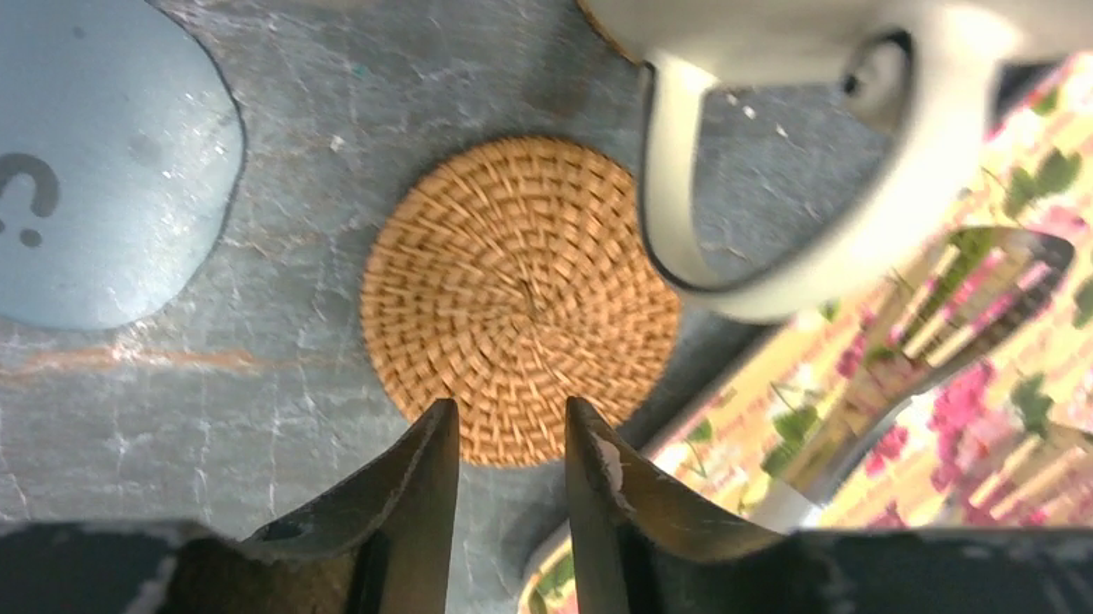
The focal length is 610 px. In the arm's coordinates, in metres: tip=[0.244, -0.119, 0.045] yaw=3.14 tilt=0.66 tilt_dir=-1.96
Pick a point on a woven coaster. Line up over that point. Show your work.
Woven coaster: at (522, 308)
Where the gripper would land: (479, 372)
Offset right in the picture ≈ 0.014 m
Offset up in the picture ≈ 0.018 m
Picture right, in the arm's axes = (cos(yaw), sin(yaw)) = (cos(3.14), sin(3.14)) = (-1.000, 0.002)
Picture up, in the arm's axes = (-sin(yaw), cos(yaw)) = (-0.002, -1.000)
Move = offset right × picture right + offset up × picture up = 0.014 × (-1.000, 0.002) + 0.018 × (-0.002, -1.000) = (-0.014, -0.018) m
Goal = tip + move = (0.244, -0.119) + (-0.014, -0.018) = (0.230, -0.137) m
Length of the move = √((-0.014)² + (-0.018)²) = 0.023 m
Lined up to begin with (within 0.02 m)? 0.023 ≥ 0.02, so no
